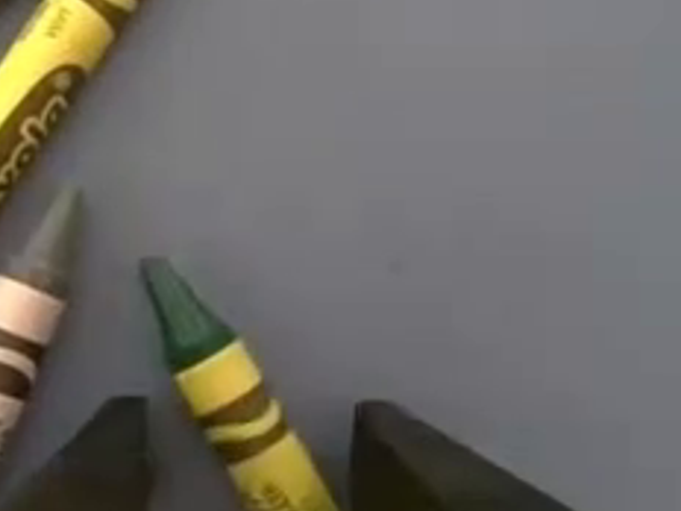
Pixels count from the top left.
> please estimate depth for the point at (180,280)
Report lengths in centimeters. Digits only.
10.3
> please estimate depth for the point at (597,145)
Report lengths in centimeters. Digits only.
11.8
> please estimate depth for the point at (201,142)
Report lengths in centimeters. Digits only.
10.7
